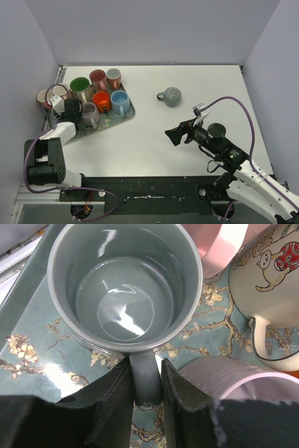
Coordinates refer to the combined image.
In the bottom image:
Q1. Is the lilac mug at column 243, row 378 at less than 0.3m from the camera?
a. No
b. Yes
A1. b

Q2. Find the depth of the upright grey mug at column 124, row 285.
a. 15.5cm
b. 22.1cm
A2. a

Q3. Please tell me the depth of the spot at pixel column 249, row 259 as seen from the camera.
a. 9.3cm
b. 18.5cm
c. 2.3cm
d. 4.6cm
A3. b

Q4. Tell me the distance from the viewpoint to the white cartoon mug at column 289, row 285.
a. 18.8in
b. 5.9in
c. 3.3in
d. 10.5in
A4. b

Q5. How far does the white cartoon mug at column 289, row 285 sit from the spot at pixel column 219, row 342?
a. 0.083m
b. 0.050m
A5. a

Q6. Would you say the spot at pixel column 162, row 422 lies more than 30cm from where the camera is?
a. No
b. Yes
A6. a

